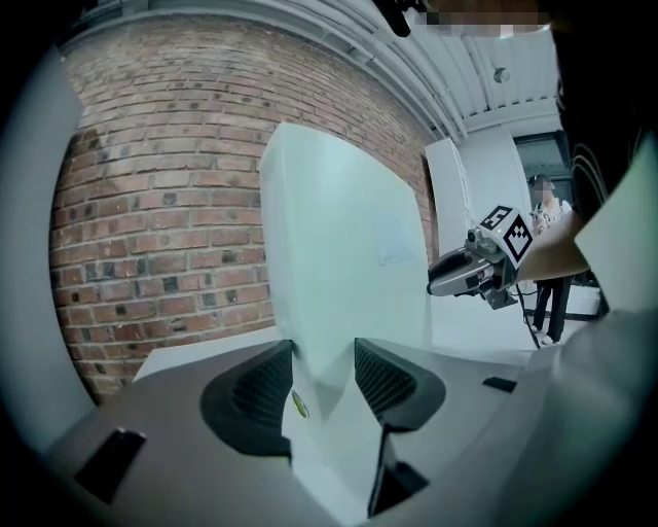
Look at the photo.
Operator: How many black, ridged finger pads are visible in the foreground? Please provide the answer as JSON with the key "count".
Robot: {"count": 2}
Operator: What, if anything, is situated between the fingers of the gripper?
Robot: A pale green, flat panel
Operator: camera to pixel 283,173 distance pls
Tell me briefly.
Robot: Pixel 283,173 lies at roughly 94 millimetres from the camera.
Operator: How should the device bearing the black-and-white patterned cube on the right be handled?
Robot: It should be held without covering or scuffing the patterned faces of the cube.
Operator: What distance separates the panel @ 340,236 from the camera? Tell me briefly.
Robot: From the lens, the panel @ 340,236 is about 107 millimetres away.
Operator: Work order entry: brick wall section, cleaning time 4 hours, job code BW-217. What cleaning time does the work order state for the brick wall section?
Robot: 4 hours
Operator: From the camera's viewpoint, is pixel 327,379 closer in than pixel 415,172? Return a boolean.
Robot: True
